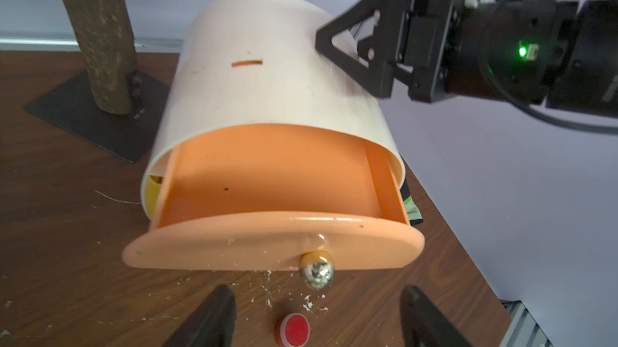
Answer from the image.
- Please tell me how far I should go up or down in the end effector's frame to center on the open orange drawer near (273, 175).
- Down: 1.0 in.
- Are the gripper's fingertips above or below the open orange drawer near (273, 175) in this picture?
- Below.
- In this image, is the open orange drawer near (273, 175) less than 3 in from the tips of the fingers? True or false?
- False.
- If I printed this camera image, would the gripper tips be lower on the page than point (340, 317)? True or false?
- False.
